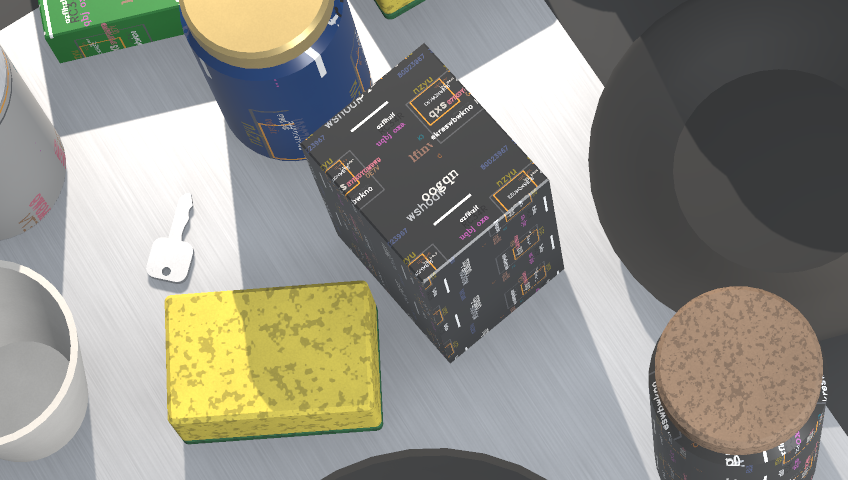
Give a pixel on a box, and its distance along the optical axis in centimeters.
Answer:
(437, 202), 112.3 centimeters

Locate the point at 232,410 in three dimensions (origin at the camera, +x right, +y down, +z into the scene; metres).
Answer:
(-0.079, 0.071, 1.193)

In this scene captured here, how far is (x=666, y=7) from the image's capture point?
4.171 feet

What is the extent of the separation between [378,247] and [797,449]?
0.621ft

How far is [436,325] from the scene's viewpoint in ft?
3.851

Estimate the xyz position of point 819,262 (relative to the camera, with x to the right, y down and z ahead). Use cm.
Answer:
(16.8, 1.0, 122.4)

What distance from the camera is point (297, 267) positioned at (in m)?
1.250

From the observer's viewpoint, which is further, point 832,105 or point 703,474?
point 832,105

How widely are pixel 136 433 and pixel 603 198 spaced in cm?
22.3

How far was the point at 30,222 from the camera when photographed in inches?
49.46

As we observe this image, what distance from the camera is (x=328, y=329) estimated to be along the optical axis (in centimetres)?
119.9

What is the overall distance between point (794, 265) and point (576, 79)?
12.8 cm

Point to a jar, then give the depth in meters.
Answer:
(737, 390), 1.068 meters

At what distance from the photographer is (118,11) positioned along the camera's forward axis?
1.258 metres

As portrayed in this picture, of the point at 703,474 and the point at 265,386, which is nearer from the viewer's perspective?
the point at 703,474

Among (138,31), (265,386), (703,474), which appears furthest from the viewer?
(138,31)

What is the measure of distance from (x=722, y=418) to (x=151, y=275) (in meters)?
0.299

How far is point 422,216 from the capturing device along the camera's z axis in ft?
3.681

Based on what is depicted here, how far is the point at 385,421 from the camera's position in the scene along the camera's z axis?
1225 mm
